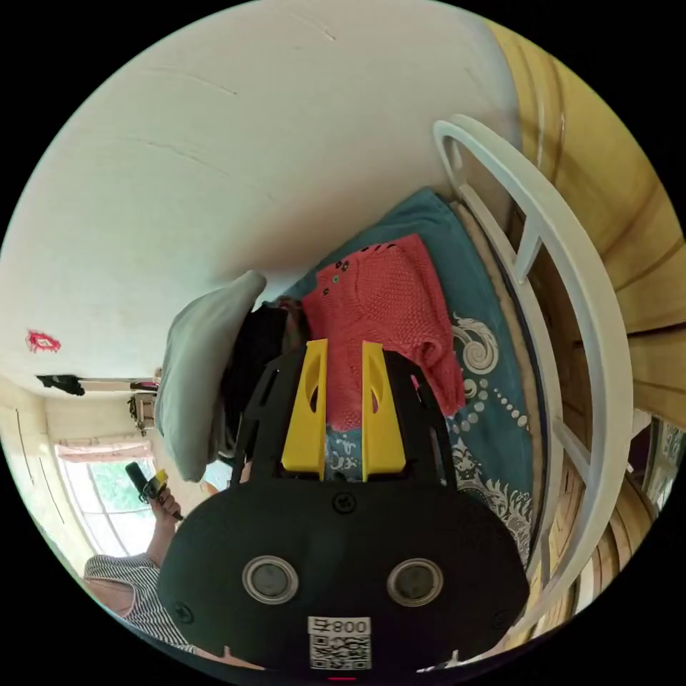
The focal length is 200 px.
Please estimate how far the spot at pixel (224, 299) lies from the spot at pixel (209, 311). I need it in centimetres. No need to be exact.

3 cm

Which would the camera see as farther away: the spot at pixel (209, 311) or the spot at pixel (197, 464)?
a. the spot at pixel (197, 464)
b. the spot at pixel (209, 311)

b. the spot at pixel (209, 311)

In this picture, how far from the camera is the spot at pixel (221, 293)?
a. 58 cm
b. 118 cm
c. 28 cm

c. 28 cm

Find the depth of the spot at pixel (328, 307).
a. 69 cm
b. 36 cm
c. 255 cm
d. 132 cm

b. 36 cm

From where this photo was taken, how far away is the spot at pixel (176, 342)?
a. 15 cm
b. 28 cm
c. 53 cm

b. 28 cm

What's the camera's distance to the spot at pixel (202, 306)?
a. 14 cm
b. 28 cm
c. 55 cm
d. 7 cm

b. 28 cm

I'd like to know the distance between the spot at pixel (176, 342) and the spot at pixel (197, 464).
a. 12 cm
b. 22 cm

b. 22 cm

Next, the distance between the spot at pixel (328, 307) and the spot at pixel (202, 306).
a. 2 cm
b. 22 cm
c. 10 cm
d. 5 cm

b. 22 cm

